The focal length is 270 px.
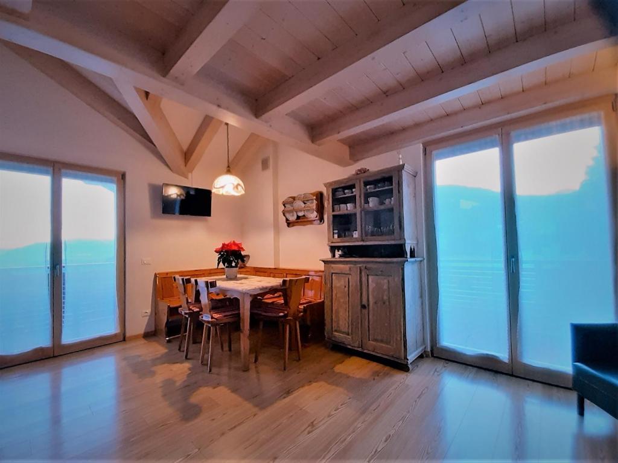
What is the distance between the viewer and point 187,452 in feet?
5.48

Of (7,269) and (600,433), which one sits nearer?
(600,433)

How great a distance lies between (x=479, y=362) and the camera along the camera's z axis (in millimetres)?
2754

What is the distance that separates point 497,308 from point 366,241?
4.75 ft

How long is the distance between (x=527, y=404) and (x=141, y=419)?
2961mm

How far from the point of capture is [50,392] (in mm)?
2434

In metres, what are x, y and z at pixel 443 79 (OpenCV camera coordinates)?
(1.07, -1.20, 2.13)

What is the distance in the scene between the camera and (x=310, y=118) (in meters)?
2.89

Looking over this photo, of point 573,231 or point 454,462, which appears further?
point 573,231

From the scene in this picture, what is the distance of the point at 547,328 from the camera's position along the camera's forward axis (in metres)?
2.43

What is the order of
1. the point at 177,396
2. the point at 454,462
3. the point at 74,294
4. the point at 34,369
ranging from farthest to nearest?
the point at 74,294 > the point at 34,369 > the point at 177,396 > the point at 454,462

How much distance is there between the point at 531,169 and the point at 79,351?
218 inches

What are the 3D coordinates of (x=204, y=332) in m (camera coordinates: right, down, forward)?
(-1.16, 1.13, 2.98)

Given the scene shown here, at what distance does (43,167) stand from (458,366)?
5.34 metres

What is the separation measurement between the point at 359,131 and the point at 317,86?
0.90m

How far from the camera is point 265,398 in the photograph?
2264 millimetres

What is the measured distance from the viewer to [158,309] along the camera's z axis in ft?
13.4

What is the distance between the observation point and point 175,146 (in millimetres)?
4078

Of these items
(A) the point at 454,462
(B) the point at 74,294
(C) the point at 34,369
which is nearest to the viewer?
(A) the point at 454,462

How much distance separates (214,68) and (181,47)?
0.36 metres

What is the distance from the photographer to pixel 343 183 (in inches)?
132

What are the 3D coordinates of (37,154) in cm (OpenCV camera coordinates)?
(-328, -93, 324)
